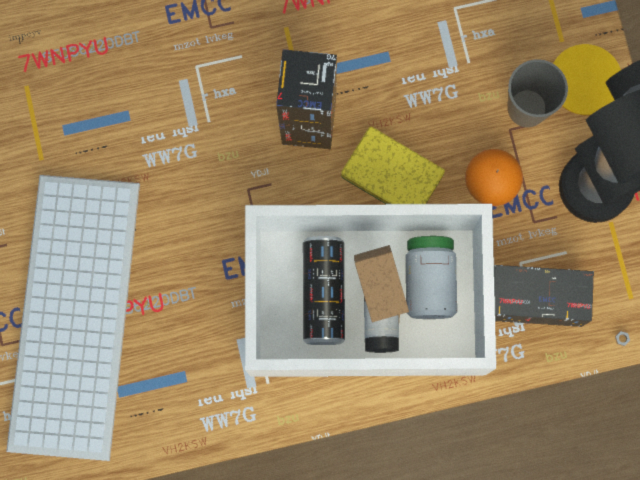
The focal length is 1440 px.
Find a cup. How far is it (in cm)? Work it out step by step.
Position in the image: (535, 92)
Edges: (538, 59), (538, 123)
Apparent size = 123 - 59 = 64 px
Actual size ≈ 8.0 cm
Distance = focal length × actual size / apparent size = 1440 × 8.0 / 64 = 180.0 cm
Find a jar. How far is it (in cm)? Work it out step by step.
Position in the image: (431, 277)
Edges: (431, 236), (431, 318)
Apparent size = 318 - 236 = 82 px
Actual size ≈ 10.3 cm
Distance = focal length × actual size / apparent size = 1440 × 10.3 / 82 = 180.9 cm
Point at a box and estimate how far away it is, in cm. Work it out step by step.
Position in the image: (380, 283)
Edges: (362, 289), (399, 278)
Apparent size = √((399 - 362)² + (289 - 278)²) = 39 px
Actual size ≈ 4.6 cm
Distance = focal length × actual size / apparent size = 1440 × 4.6 / 39 = 169.8 cm
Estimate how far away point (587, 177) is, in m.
1.779
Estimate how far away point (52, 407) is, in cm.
181.6
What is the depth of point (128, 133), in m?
1.890
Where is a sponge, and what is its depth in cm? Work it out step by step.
Position in the image: (391, 171)
Edges: (354, 150), (430, 196)
Apparent size = √((430 - 354)² + (196 - 150)²) = 89 px
Actual size ≈ 11.5 cm
Distance = focal length × actual size / apparent size = 1440 × 11.5 / 89 = 186.1 cm
